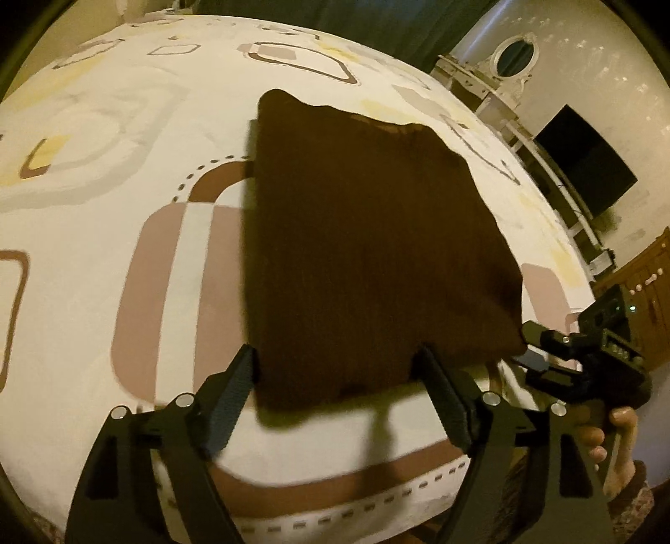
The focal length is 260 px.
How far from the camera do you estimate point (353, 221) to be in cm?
13.5

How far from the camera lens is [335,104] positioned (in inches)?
11.58

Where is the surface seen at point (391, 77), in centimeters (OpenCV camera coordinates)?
(16.4, -61.4, 57.9)

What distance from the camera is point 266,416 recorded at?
0.101m

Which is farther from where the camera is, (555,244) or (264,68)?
(555,244)

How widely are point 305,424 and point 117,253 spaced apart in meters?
0.136

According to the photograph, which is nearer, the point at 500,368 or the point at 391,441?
the point at 391,441

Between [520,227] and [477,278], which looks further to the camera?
[520,227]

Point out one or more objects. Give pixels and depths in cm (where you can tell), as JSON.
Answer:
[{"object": "dark TV", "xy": [586, 159]}, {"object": "patterned bedsheet", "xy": [105, 168]}, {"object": "dark brown garment", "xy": [369, 251], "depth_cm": 13.0}, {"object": "oval mirror", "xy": [515, 55]}]

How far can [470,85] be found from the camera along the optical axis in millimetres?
1593

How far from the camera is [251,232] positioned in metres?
0.145

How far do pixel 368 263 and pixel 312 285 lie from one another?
1.26 inches

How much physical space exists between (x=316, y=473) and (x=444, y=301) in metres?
0.114

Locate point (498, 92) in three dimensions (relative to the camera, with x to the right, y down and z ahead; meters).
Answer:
(1.509, -1.763, 1.542)

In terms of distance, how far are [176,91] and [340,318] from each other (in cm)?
32.1

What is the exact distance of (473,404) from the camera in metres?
0.070

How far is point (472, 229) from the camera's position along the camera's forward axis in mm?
175

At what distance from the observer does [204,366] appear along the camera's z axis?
0.101 metres
